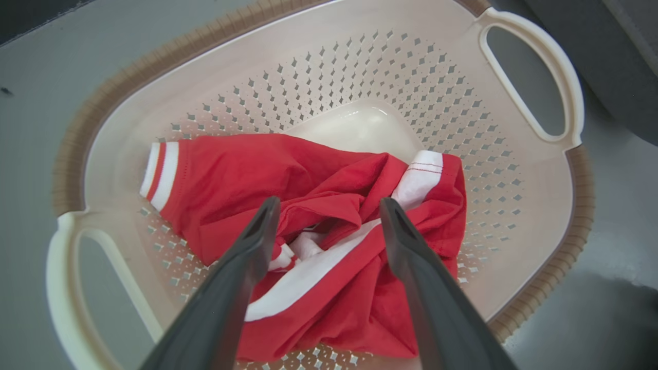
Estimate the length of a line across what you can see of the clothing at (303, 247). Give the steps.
Physical span ≈ 16.4 cm
Edge pixels: (302, 138), (305, 348)
Apparent span = √((305 − 302)² + (348 − 138)²) = 210 px
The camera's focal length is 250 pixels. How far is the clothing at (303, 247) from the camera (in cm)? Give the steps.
Depth = focal length × physical span ÷ apparent span = 250 × 16.4 ÷ 210 = 19.5 cm
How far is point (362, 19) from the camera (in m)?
0.19
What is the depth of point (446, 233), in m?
0.19
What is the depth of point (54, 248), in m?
0.10
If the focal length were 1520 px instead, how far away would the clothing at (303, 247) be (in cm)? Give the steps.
Depth = focal length × physical span ÷ apparent span = 1520 × 16.4 ÷ 210 = 118.7 cm
